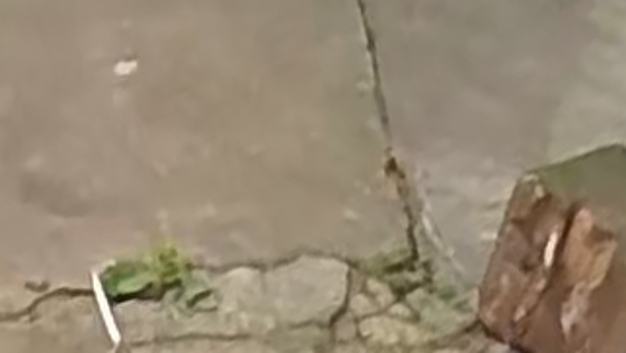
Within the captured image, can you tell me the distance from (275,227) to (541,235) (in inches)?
13.81

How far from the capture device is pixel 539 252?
1424mm

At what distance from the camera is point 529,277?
1.44 metres

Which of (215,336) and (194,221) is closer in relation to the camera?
(215,336)

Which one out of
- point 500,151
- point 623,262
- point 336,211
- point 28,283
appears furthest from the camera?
point 500,151

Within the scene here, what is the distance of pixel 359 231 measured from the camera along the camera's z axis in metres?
1.65

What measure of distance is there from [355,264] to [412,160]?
0.29m

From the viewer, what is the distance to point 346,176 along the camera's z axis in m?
1.70

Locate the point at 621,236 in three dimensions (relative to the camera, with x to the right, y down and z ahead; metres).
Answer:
(0.309, 0.061, 1.365)

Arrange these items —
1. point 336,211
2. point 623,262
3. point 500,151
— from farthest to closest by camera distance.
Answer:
point 500,151 > point 336,211 > point 623,262

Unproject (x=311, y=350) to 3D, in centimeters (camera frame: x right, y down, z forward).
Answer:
(-0.2, 18.5, 143.0)

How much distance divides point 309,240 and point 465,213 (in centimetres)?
22.6

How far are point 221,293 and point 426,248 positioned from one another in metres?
0.28

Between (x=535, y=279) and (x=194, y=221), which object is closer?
(x=535, y=279)

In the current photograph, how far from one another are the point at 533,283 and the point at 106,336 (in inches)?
17.96

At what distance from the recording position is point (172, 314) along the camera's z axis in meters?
1.44

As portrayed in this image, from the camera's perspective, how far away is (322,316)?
1.48 metres

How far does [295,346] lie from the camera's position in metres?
1.43

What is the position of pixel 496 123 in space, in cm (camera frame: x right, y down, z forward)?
(26.2, -7.6, 192.5)

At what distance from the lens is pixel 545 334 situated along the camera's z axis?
1.44 metres

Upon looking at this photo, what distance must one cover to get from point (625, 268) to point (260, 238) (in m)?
0.47

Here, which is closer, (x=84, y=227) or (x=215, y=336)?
(x=215, y=336)

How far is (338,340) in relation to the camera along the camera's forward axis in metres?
1.45
